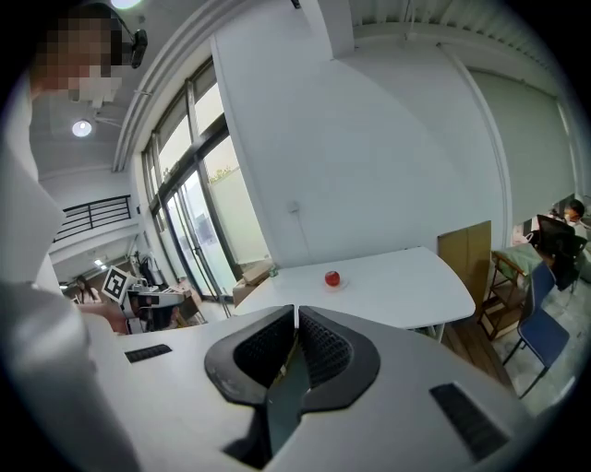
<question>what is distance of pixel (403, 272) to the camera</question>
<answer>approx. 1.8 feet</answer>
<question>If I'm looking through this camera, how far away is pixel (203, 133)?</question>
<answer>approx. 4.6 feet</answer>
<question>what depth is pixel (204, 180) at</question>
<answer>approx. 5.3 feet</answer>
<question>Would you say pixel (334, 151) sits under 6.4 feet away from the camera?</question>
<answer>yes</answer>
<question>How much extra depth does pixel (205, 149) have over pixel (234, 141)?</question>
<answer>approx. 1.5 feet</answer>
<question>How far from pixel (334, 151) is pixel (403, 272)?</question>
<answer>approx. 2.8 feet</answer>
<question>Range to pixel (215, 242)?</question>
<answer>approx. 6.1 feet</answer>
